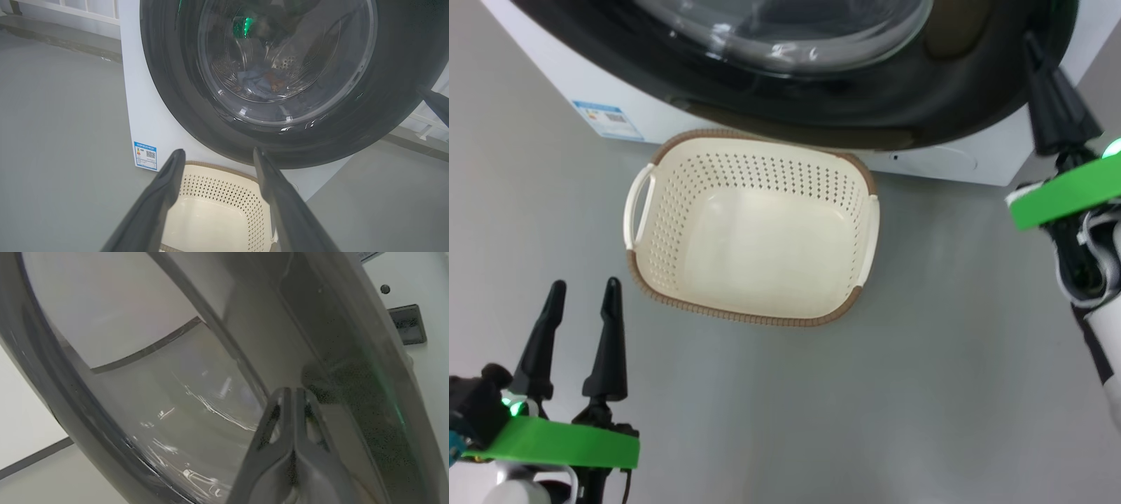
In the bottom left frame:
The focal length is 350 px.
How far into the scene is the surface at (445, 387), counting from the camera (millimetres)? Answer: It's about 157 mm away.
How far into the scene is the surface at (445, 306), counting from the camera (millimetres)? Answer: It's about 135 mm away.
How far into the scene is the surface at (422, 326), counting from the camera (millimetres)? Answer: It's about 148 mm away.
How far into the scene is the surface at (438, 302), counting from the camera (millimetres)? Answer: It's about 137 mm away.
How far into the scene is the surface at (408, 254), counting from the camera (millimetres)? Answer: It's about 132 mm away.
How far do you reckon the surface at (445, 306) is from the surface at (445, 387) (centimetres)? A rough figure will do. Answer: Just about 4 cm.
